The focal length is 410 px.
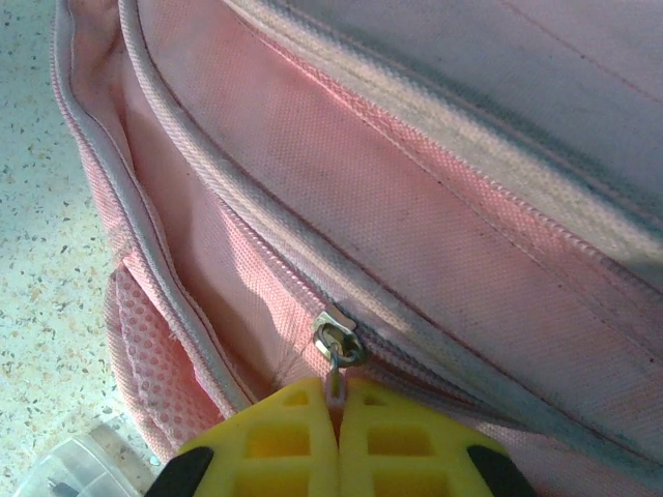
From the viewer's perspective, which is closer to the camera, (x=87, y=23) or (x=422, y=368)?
(x=422, y=368)

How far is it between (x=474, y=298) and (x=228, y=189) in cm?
5.8

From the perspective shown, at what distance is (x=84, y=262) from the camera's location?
7.35 inches

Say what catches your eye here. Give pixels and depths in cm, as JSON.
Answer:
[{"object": "metal zip slider", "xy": [337, 341], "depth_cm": 8.5}]

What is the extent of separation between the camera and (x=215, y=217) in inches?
4.05

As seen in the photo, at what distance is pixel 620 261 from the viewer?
2.75 inches

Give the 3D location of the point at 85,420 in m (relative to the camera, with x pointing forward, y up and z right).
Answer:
(0.175, -0.074, -0.108)

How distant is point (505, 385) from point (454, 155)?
0.152ft

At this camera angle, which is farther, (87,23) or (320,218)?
(87,23)

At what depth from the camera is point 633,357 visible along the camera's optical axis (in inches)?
2.92

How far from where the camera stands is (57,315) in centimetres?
18.5

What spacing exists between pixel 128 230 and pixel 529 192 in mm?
95

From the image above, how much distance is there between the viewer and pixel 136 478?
0.554 ft

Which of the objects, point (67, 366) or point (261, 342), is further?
point (67, 366)

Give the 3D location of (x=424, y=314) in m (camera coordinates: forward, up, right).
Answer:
(0.081, -0.012, 0.018)

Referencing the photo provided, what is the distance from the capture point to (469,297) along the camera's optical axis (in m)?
0.08

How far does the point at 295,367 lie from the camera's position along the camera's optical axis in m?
0.10
